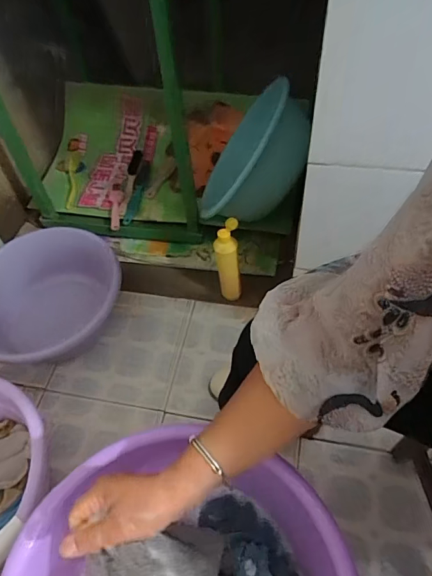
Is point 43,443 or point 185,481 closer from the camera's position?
point 185,481

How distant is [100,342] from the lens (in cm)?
101.9

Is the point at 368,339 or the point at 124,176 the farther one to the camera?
the point at 124,176

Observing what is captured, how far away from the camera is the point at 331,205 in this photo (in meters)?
0.682

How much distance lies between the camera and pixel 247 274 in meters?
1.076

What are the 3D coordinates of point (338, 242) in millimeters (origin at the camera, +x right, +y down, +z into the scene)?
(216, -81, 739)

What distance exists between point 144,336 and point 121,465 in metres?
0.534

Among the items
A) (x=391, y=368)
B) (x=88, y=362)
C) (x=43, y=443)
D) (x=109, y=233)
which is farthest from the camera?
(x=109, y=233)

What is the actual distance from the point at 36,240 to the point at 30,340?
267mm

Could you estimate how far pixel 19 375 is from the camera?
100.2 cm

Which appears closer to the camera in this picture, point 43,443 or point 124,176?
point 43,443

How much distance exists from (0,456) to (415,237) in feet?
2.793

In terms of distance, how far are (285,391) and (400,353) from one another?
0.370 ft

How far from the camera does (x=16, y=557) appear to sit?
439mm

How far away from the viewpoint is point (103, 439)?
2.967 feet

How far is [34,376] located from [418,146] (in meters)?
0.922

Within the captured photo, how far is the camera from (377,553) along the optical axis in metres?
0.743

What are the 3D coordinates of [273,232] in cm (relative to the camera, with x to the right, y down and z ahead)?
(15.6, -14.9, 113.2)

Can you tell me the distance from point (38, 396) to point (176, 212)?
0.647m

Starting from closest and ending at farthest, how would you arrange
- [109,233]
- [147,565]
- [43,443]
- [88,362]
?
[147,565], [43,443], [88,362], [109,233]

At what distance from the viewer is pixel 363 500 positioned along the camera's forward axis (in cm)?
78.5

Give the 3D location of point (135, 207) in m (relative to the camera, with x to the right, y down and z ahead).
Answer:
(-0.234, -0.234, 1.214)

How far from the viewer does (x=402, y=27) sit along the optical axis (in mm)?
512
